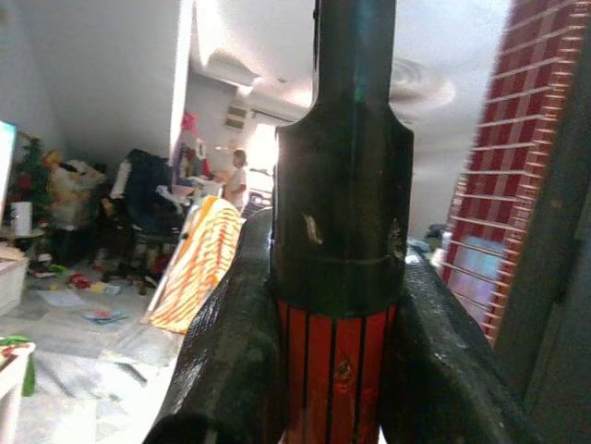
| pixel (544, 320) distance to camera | 620 millimeters |
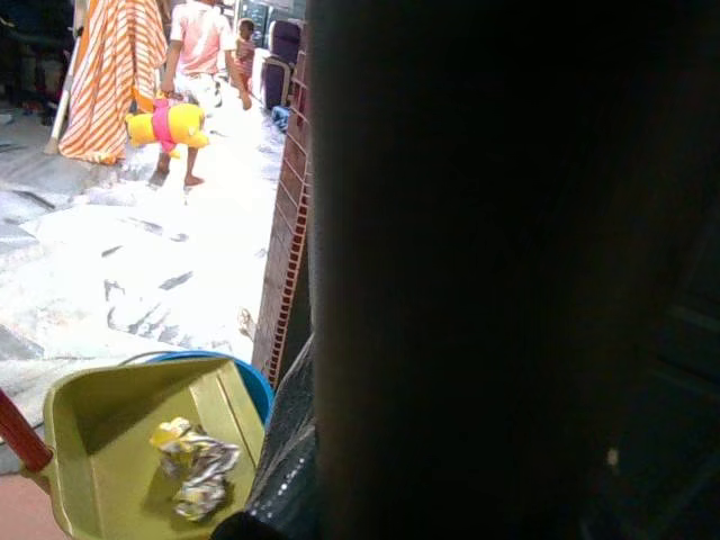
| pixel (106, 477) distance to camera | 551 millimeters |
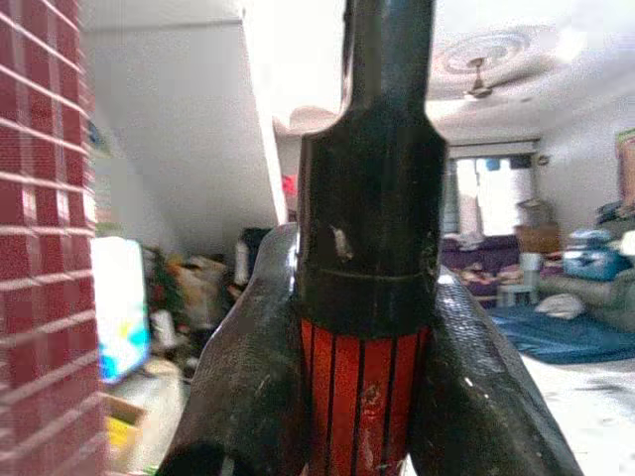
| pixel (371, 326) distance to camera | 58 millimeters |
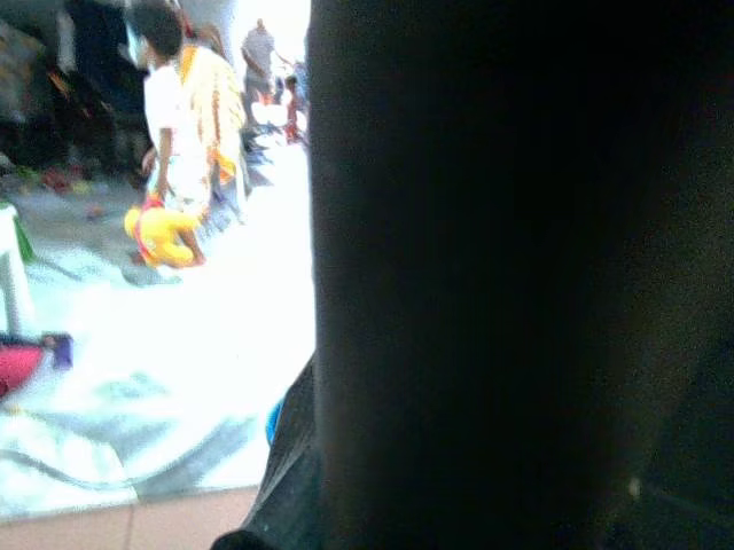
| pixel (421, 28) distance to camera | 51 millimeters |
